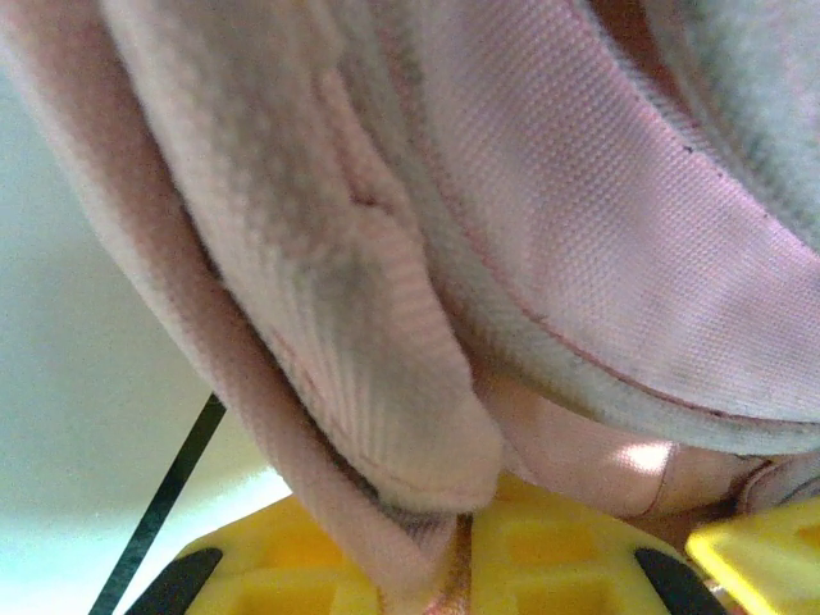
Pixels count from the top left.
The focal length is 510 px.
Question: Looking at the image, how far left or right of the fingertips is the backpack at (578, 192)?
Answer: Right: 0.9 in.

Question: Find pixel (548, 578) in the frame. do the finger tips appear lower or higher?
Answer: Higher.

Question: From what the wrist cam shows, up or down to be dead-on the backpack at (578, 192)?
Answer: Up.

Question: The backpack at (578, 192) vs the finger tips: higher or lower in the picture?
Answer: Higher.

